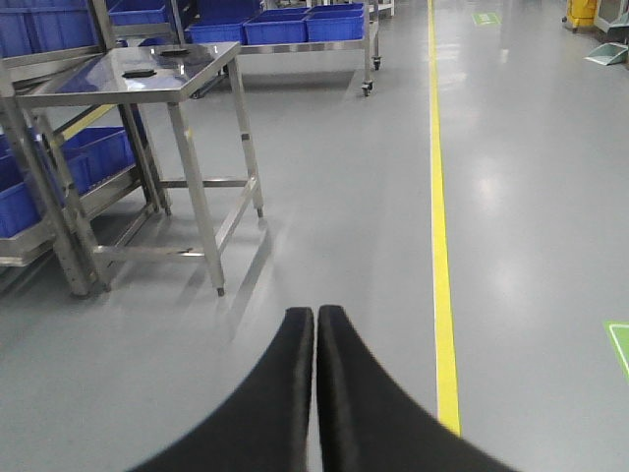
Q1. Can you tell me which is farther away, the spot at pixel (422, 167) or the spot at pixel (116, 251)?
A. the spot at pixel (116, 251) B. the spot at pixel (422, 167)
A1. B

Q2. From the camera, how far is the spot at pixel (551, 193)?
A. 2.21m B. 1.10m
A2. A

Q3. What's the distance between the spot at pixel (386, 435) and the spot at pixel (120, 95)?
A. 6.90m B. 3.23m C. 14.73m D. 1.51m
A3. D

